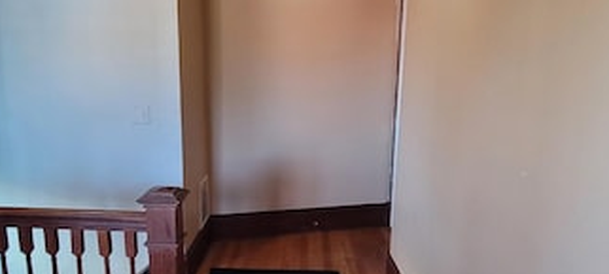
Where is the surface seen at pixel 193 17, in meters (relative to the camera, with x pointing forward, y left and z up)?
(3.50, 0.75, 0.79)

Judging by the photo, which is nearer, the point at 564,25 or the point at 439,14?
the point at 564,25

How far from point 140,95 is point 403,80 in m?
1.58

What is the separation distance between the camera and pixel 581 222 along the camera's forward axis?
44.1 inches

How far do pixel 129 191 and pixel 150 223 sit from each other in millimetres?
1412

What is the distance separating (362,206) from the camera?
14.3 feet

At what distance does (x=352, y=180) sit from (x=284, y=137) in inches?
27.6

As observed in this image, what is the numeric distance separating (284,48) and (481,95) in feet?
7.63

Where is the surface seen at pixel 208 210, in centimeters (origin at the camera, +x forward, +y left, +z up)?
(395, 74, -57)

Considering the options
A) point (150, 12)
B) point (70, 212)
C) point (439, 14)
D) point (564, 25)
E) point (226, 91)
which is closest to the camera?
point (564, 25)

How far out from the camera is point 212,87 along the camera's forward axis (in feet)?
12.7

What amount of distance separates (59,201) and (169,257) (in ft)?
5.52

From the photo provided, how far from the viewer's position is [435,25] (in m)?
2.43

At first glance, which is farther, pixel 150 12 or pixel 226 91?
pixel 226 91

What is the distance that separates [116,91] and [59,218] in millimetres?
1317

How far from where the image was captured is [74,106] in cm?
315

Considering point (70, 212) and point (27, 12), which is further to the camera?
point (27, 12)

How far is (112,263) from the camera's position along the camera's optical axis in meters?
3.18

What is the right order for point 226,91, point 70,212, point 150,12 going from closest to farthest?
point 70,212
point 150,12
point 226,91

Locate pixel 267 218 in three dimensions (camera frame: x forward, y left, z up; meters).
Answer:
(4.14, 0.30, -0.66)

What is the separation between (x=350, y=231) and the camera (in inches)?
170

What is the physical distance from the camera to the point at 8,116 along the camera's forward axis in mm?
3180

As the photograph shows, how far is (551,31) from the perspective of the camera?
131 cm
